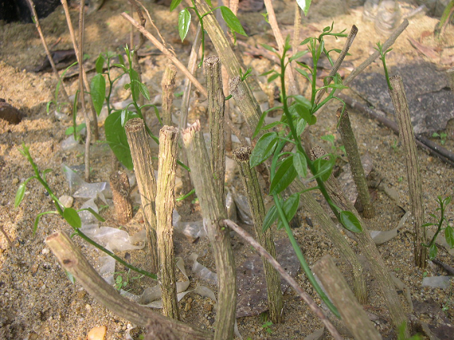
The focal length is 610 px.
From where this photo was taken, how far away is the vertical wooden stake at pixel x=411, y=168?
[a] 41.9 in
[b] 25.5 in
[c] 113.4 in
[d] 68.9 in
b
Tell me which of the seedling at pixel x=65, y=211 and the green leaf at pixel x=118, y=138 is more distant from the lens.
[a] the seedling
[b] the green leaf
b
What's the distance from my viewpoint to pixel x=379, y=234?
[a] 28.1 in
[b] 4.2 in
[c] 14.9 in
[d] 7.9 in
a
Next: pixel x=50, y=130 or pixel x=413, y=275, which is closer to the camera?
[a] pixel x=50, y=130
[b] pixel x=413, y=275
b
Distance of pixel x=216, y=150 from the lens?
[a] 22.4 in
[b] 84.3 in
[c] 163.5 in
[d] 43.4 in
a
